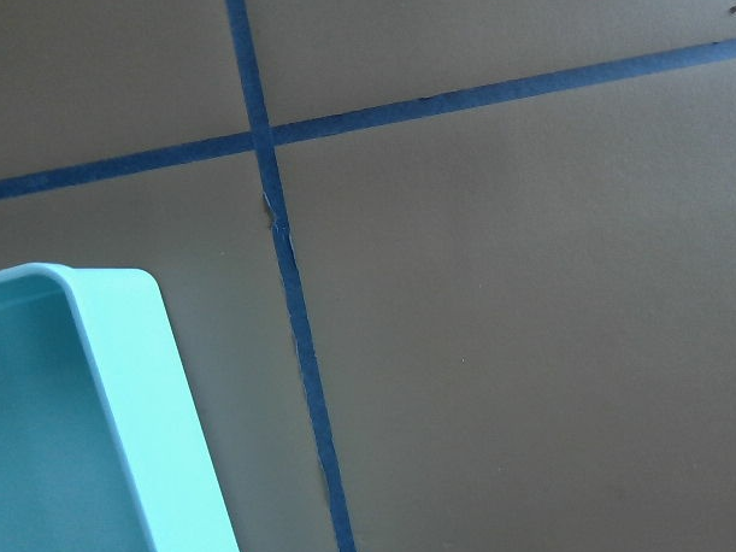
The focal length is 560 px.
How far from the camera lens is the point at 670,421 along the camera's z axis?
0.316m

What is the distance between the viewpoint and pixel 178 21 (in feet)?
0.960

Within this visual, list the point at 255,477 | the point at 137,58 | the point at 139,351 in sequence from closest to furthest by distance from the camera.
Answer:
the point at 139,351 → the point at 137,58 → the point at 255,477

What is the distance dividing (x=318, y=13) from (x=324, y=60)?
2.4 cm

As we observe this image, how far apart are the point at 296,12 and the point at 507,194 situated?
148 mm

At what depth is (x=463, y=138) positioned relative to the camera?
0.300 meters

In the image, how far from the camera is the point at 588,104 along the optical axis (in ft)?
0.982

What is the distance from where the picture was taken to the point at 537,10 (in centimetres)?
29.5

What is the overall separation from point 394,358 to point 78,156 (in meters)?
0.201

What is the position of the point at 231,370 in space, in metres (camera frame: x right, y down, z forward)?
(-0.075, 0.052, 0.309)

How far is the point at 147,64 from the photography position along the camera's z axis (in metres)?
0.294

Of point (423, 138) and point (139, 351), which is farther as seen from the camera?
point (423, 138)

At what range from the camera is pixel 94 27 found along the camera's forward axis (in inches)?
11.51

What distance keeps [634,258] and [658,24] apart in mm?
126

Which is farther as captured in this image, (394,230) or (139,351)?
(394,230)

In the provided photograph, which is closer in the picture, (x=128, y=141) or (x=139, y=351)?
(x=139, y=351)

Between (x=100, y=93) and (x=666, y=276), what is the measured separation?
1.059 ft

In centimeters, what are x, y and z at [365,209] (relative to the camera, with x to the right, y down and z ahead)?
(-0.1, -3.6, 30.3)

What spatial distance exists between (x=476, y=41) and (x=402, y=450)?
22.7 centimetres

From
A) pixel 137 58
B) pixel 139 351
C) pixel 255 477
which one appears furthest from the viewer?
pixel 255 477

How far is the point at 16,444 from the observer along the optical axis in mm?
305

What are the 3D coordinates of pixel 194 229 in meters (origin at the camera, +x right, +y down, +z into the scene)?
(-0.094, -0.025, 0.302)

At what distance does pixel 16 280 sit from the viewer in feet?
0.651
